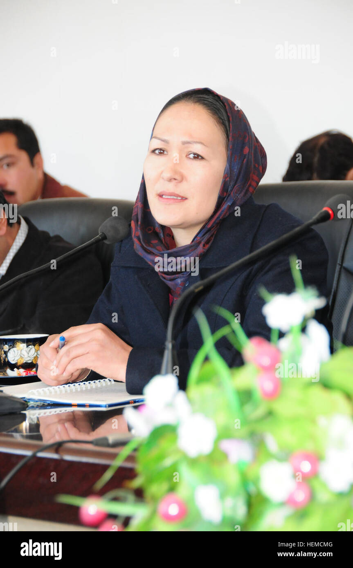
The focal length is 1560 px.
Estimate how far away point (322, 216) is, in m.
2.065
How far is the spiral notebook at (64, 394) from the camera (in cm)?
219.3
